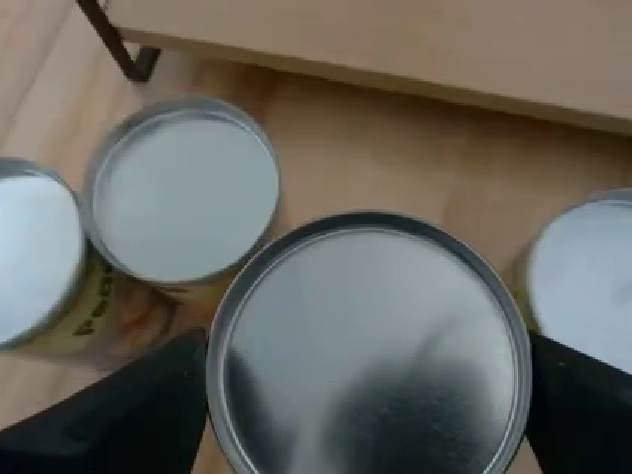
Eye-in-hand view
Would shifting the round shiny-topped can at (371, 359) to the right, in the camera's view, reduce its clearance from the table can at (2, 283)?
No

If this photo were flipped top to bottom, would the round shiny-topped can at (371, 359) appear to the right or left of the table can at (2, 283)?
Right

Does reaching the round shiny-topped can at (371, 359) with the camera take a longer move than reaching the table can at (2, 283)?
No

